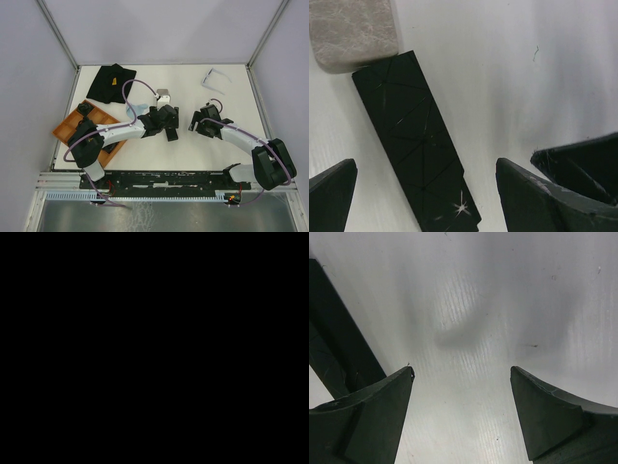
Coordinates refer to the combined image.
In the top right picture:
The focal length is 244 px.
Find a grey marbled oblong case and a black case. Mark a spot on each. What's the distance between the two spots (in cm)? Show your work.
Grey marbled oblong case: at (351, 28), depth ≈ 18.5 cm
Black case: at (413, 153), depth ≈ 19.7 cm
Difference across the image ≈ 10.7 cm
Depth difference = 19.7 - 18.5 = 1.2 cm
Straight-line distance = √(difference across the image² + depth difference²) = √(10.7² + 1.2²) = 10.8 cm
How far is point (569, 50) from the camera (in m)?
0.26
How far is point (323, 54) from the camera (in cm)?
18.1
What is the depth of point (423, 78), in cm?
19.9
